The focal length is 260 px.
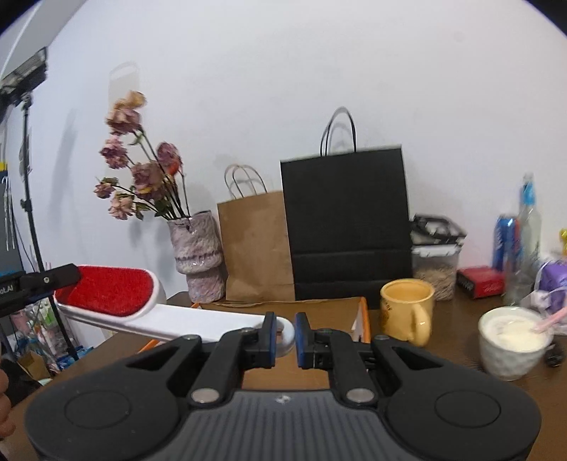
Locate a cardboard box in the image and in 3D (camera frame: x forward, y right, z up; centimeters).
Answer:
[319,305], at (46.3, 6.3, -8.9)

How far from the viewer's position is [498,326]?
0.903ft

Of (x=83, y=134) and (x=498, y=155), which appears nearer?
(x=498, y=155)

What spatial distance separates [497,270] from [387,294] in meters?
0.332

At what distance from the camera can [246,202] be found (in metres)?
0.636

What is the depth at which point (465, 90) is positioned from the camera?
0.416 m

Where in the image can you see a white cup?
(514,340)

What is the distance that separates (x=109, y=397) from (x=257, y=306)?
18.15 inches

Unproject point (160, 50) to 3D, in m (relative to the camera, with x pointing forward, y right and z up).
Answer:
(0.627, -0.427, 0.709)

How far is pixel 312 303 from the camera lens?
465 mm

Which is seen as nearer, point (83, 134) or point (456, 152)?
point (456, 152)

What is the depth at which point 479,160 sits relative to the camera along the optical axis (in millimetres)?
460

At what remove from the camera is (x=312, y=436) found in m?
0.043

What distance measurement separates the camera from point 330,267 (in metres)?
0.545

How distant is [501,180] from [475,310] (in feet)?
1.048

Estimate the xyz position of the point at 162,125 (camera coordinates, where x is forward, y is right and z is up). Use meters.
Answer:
(0.706, -0.388, 0.415)

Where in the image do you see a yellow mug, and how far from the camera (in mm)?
(407, 308), 381 mm

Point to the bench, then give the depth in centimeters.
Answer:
(443,350), 34.6 centimeters

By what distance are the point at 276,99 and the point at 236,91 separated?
0.124 meters

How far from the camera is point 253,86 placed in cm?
58.5

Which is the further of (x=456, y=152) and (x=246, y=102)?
(x=246, y=102)
